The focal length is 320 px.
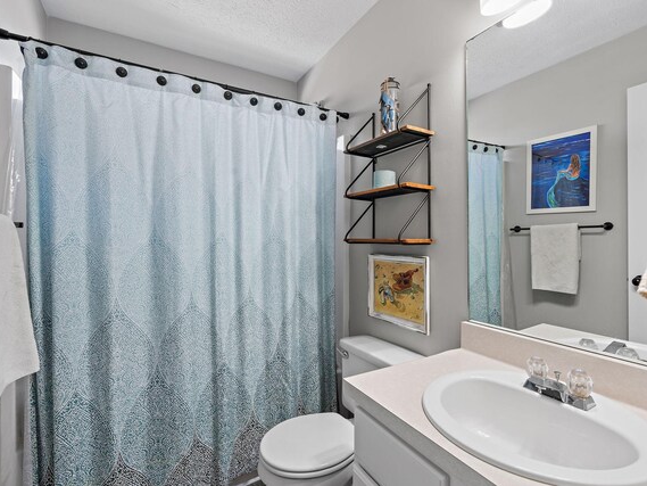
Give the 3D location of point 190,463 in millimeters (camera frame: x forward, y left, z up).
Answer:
(1572, 626, -1047)

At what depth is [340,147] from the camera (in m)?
2.04

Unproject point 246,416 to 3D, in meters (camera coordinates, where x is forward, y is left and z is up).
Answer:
(1.70, 0.39, -0.89)

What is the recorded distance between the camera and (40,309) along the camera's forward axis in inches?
53.0

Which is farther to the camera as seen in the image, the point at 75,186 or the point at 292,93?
the point at 292,93

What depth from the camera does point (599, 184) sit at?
85 centimetres

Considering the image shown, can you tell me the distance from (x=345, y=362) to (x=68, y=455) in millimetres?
1206

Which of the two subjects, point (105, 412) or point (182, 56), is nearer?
point (105, 412)

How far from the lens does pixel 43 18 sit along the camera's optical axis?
1773mm

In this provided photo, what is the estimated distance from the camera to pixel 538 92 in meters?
0.99

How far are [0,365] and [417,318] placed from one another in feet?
4.54

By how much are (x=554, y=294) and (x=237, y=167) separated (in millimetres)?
1495

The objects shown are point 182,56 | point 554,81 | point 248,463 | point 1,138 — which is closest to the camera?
point 554,81

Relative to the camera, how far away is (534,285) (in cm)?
102

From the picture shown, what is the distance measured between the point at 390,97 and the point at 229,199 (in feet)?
3.02

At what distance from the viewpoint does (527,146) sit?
40.5 inches

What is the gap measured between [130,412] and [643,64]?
7.06ft

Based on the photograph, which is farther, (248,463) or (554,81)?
(248,463)

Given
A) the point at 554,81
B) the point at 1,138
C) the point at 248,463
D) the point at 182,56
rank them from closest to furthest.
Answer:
the point at 554,81
the point at 1,138
the point at 248,463
the point at 182,56

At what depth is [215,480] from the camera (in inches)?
63.9

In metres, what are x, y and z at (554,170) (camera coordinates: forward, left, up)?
(0.95, -0.70, 0.22)

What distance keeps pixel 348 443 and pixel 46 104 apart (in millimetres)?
1849

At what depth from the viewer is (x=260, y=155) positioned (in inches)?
70.5
